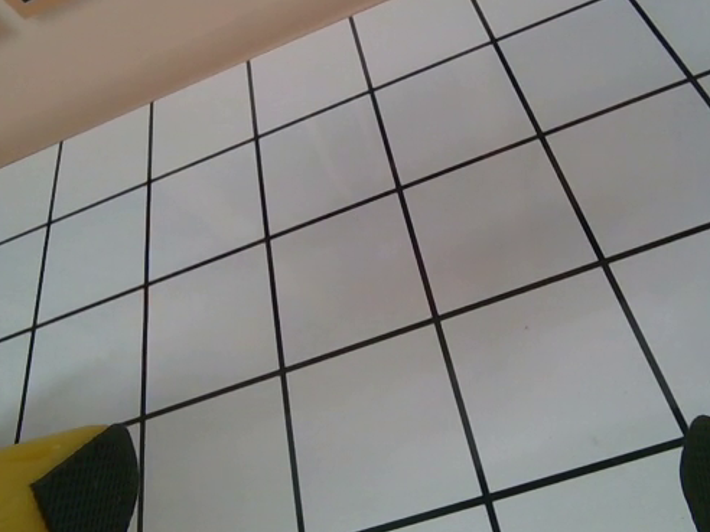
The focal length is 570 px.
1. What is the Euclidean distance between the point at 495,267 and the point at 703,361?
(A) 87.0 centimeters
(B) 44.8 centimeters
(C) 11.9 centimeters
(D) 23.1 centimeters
C
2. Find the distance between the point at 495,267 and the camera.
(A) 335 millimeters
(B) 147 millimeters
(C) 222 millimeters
A
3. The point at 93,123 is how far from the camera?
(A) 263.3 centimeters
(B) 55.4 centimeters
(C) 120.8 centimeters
B
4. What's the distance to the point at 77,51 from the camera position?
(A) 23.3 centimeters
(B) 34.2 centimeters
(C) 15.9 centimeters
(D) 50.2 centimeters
D
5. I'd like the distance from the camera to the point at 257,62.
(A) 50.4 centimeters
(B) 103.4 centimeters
A
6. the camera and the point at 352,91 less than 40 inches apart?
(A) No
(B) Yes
B
